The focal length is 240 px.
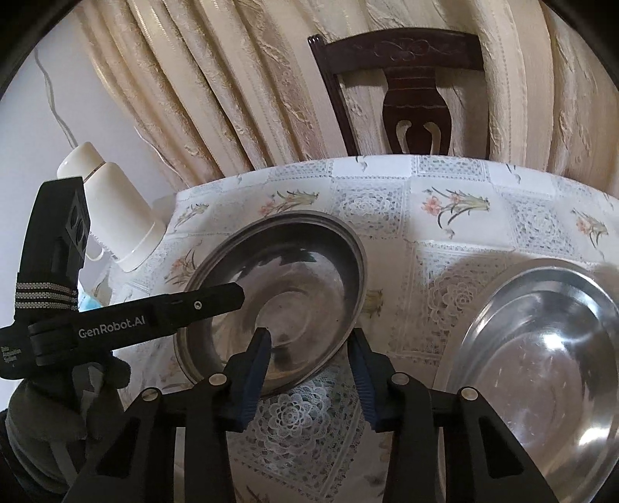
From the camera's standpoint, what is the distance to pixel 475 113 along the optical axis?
358mm

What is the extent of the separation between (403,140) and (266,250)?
482 millimetres

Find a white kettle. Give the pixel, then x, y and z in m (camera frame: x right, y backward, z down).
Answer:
(112, 217), at (-0.319, -0.277, -0.086)

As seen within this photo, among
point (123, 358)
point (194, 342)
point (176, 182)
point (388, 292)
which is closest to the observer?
point (194, 342)

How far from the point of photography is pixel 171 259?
0.308 meters

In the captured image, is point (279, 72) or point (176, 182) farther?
point (176, 182)

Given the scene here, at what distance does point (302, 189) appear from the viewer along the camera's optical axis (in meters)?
0.300

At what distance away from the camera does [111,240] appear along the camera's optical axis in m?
0.292

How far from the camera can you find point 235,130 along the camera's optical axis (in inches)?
22.26

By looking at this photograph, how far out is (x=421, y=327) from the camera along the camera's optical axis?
149mm

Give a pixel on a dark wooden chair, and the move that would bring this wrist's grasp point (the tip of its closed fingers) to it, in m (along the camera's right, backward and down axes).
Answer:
[410,97], offset (0.216, -0.250, -0.412)

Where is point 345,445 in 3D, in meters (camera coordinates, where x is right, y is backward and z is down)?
(0.022, -0.116, 0.108)

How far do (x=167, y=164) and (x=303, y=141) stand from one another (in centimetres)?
59.9

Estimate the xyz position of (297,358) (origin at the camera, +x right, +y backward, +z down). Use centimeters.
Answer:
(-0.9, -15.5, 6.0)

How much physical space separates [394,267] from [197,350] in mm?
164

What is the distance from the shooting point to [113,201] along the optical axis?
270 millimetres

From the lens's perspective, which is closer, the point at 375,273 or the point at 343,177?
the point at 375,273

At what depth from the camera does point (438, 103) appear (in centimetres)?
35.7

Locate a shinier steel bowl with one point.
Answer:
[541, 348]

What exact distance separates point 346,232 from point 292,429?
0.451 feet
